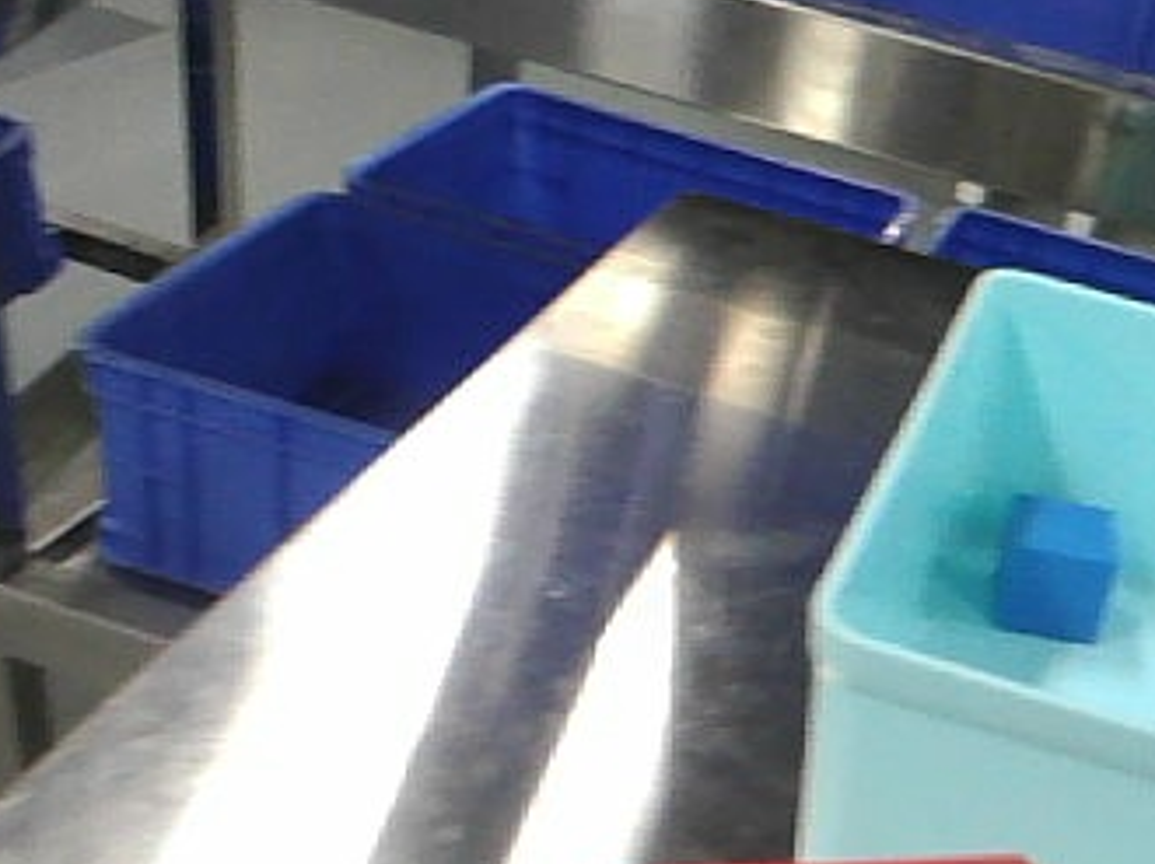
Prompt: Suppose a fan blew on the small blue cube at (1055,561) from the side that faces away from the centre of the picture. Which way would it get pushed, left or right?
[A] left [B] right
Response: A

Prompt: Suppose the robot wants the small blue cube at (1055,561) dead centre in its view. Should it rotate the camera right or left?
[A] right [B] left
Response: A

